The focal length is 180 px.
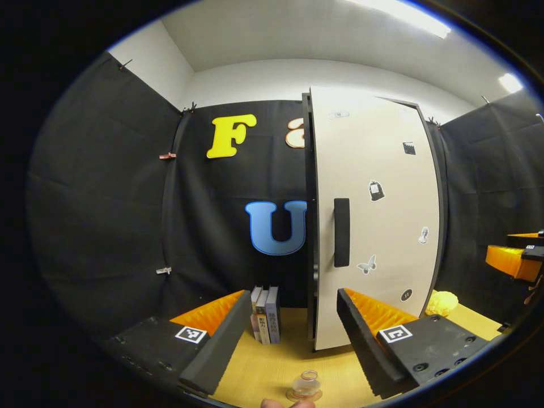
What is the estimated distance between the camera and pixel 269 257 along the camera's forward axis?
0.945 m

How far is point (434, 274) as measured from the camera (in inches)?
13.21

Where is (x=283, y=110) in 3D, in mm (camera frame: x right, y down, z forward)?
(52, -674, 1022)

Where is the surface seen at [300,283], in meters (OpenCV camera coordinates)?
(0.145, 0.493, 0.915)

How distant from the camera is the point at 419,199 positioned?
356 mm

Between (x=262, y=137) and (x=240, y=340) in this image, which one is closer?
(x=240, y=340)

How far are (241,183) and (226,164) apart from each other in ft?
0.516

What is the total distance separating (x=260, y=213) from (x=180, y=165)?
23.35 inches

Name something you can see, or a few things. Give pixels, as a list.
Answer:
- wooden desk [272,369]

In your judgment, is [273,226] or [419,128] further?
[273,226]

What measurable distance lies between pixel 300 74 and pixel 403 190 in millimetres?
1291

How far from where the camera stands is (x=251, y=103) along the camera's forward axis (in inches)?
40.68

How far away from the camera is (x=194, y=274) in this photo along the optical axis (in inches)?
37.93

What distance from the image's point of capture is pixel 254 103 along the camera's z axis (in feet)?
3.390

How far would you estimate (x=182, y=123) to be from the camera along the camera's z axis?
100.7 cm

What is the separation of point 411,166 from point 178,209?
109.8cm

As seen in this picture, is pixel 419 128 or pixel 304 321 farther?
pixel 304 321

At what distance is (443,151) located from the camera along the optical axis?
809 millimetres
